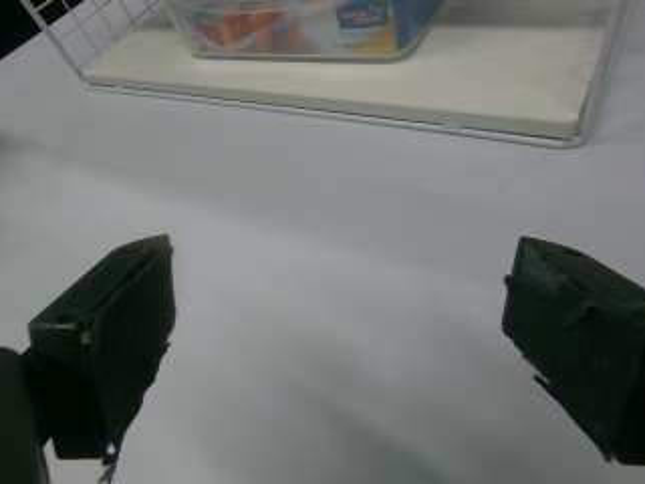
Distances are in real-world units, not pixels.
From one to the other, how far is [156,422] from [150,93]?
0.27 metres

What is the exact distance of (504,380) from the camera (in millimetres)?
153

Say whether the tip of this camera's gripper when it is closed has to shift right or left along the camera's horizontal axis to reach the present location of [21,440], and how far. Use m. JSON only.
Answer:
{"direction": "left", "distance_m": 0.036}

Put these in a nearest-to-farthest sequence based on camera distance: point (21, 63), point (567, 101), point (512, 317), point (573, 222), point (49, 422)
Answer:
point (49, 422), point (512, 317), point (573, 222), point (567, 101), point (21, 63)

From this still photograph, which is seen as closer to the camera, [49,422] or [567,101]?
[49,422]

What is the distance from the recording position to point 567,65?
8.84 inches

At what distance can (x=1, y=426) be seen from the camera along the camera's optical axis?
49mm

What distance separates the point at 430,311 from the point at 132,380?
0.13 metres

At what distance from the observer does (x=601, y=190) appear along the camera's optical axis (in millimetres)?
191

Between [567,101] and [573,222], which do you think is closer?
[573,222]

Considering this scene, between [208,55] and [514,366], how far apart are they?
0.964 feet

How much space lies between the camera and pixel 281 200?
23.4cm

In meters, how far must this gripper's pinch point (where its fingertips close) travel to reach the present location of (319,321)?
0.07

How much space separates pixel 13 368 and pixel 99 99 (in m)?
0.37

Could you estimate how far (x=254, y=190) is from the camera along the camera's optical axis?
0.24 meters

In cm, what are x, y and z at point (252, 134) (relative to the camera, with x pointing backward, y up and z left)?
(-27.8, 6.9, 4.5)

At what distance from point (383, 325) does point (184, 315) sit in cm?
9.2

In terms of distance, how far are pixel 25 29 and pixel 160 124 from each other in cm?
50.8

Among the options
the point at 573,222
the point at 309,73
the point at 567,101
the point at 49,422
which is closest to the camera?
the point at 49,422

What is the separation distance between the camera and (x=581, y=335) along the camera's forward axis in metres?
0.08

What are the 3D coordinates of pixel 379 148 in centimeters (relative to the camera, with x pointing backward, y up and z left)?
(-24.0, 5.1, -3.1)

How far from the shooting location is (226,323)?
0.633 feet

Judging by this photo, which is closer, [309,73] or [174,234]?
[174,234]

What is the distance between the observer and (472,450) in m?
0.14

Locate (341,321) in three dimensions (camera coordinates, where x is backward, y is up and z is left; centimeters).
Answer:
(-18.0, -3.3, -0.8)

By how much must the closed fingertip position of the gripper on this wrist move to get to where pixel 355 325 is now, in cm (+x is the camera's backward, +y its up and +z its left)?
(-6.5, -2.7, -1.1)

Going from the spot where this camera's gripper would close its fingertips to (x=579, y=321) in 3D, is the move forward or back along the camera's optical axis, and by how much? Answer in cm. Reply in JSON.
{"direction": "back", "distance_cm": 3.6}
